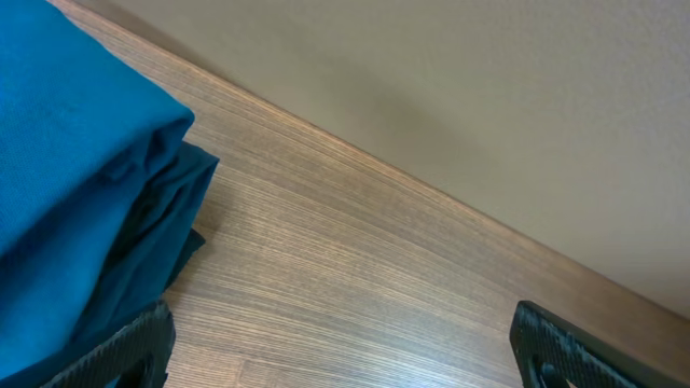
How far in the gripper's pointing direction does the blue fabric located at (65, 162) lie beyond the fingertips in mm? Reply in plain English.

Projected onto the approach axis, the distance from the fingertips to the blue fabric located at (65, 162) comes to 92 mm.

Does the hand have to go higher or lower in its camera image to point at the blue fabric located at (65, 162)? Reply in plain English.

For the jaws to point directly at the blue fabric located at (65, 162), the camera frame direction is up.

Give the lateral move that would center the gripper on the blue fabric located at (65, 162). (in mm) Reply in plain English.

The side offset from the fingertips to the blue fabric located at (65, 162) works out to 140 mm to the left.

